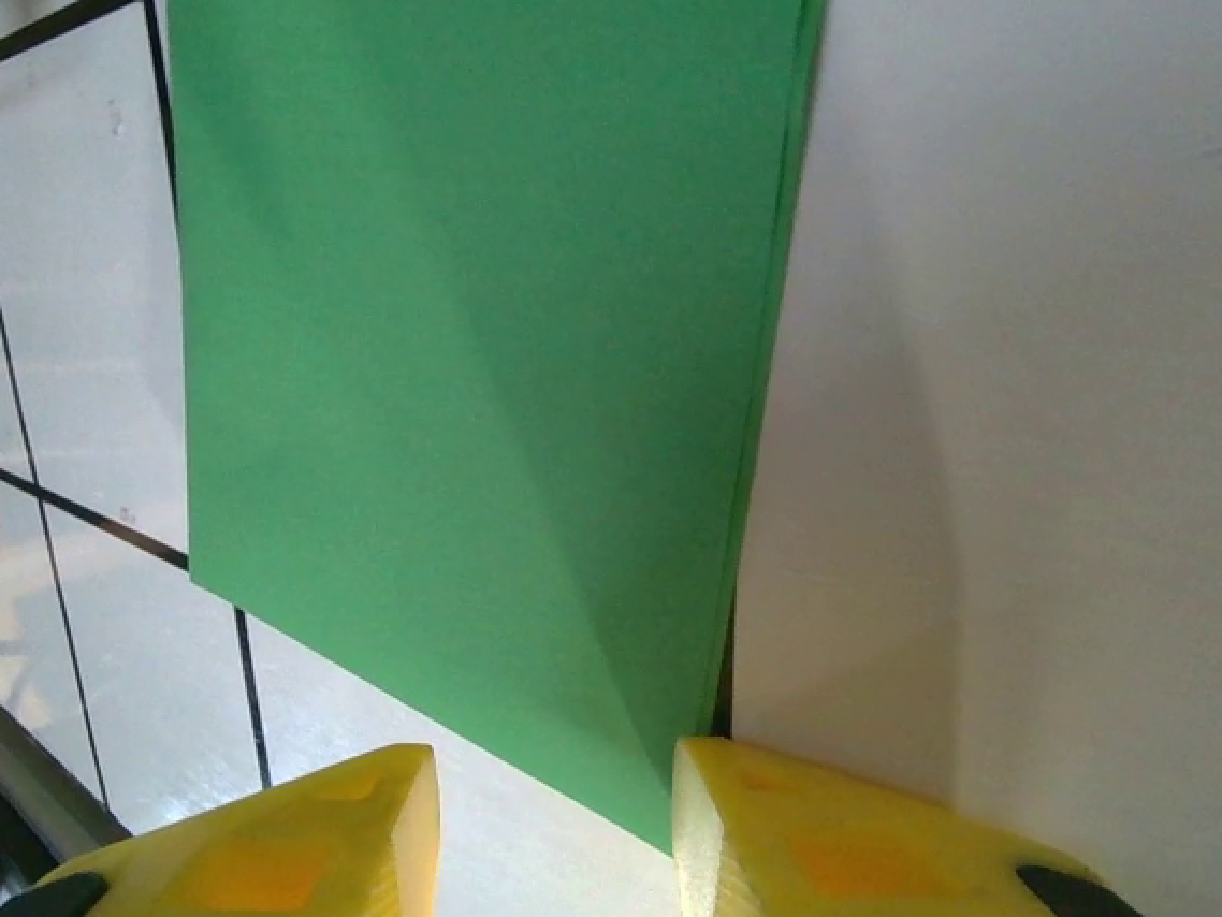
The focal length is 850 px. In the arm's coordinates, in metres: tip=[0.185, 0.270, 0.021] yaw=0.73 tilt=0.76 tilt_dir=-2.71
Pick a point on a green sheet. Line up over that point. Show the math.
Green sheet: pixel (488, 183)
Where the gripper would land: (610, 746)
Error right in the image ≈ -0.016 m
Error up in the image ≈ 0.064 m
Image right, in the arm's axes = (cos(yaw), sin(yaw)) = (cos(0.73), sin(0.73)) = (0.745, 0.667)
Image up, in the arm's axes = (-sin(yaw), cos(yaw)) = (-0.667, 0.745)
Move = error right · image right + error up · image up = -0.016 · (0.745, 0.667) + 0.064 · (-0.667, 0.745) = (-0.055, 0.037) m
Target = tip + move = (0.185, 0.270) + (-0.055, 0.037) = (0.130, 0.307) m
Length of the move = √((-0.055)² + 0.037²) = 0.066 m
Lined up already (within 0.02 m)? 0.066 ≥ 0.02, so no
